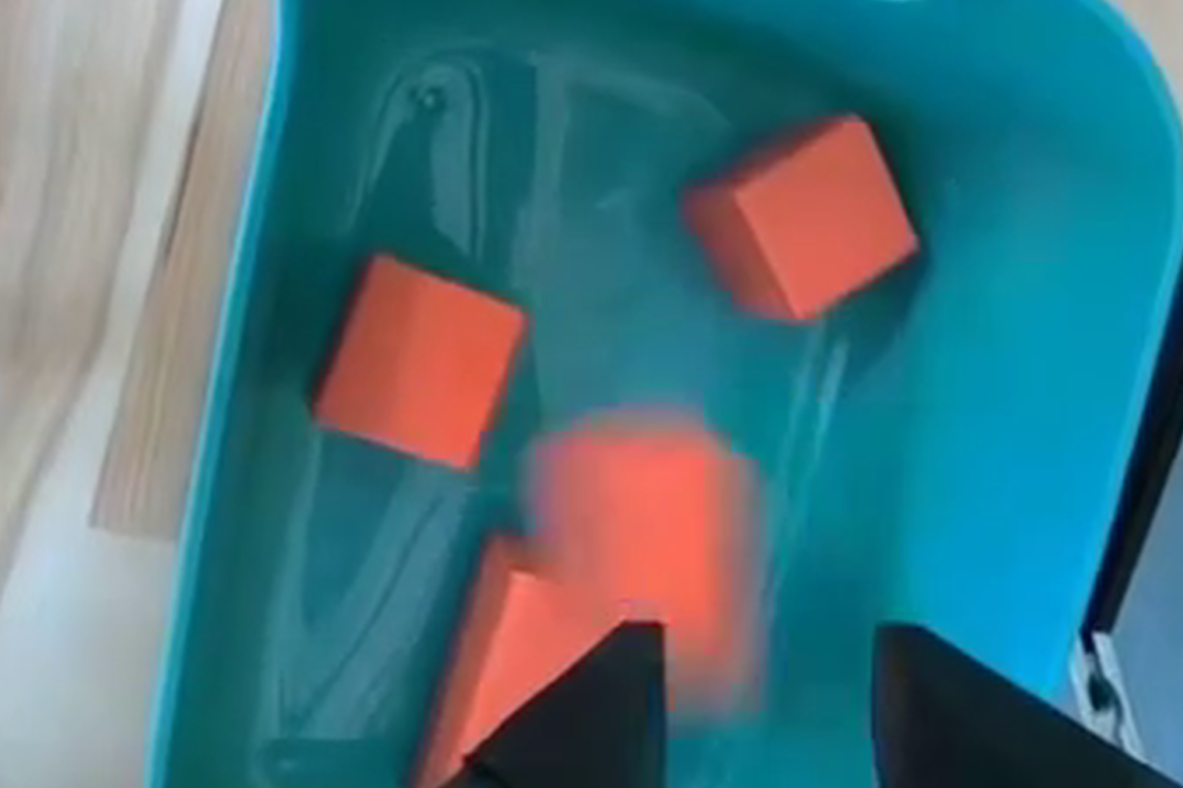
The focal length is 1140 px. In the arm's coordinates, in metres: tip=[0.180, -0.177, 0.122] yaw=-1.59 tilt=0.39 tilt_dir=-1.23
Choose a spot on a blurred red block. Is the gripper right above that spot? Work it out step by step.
Blurred red block: at (649, 527)
Going straight down, the gripper lands at: (495, 445)
Offset right in the image ≈ 0.032 m
Offset up in the image ≈ -0.019 m
Image right, in the arm's axes = (cos(yaw), sin(yaw)) = (cos(-1.59), sin(-1.59)) = (-0.019, -1.000)
Image up, in the arm's axes = (-sin(yaw), cos(yaw)) = (1.000, -0.019)
Move = offset right × image right + offset up × image up = 0.032 × (-0.019, -1.000) + (-0.019) × (1.000, -0.019) = (-0.020, -0.032) m
New position = tip + move = (0.180, -0.177) + (-0.020, -0.032) = (0.160, -0.209) m
Length of the move = √((-0.020)² + (-0.032)²) = 0.038 m
Lined up (within 0.02 m)? 0.038 ≥ 0.02, so no
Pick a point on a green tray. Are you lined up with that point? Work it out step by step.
Green tray: at (1027, 260)
Going straight down, the gripper lands at: (495, 445)
Offset right in the image ≈ 0.093 m
Offset up in the image ≈ 0.038 m
Image right, in the arm's axes = (cos(yaw), sin(yaw)) = (cos(-1.59), sin(-1.59)) = (-0.019, -1.000)
Image up, in the arm's axes = (-sin(yaw), cos(yaw)) = (1.000, -0.019)
Move = offset right × image right + offset up × image up = 0.093 × (-0.019, -1.000) + 0.038 × (1.000, -0.019) = (0.036, -0.094) m
New position = tip + move = (0.180, -0.177) + (0.036, -0.094) = (0.216, -0.271) m
Length of the move = √(0.036² + (-0.094)²) = 0.101 m
Lined up (within 0.02 m)? 0.101 ≥ 0.02, so no
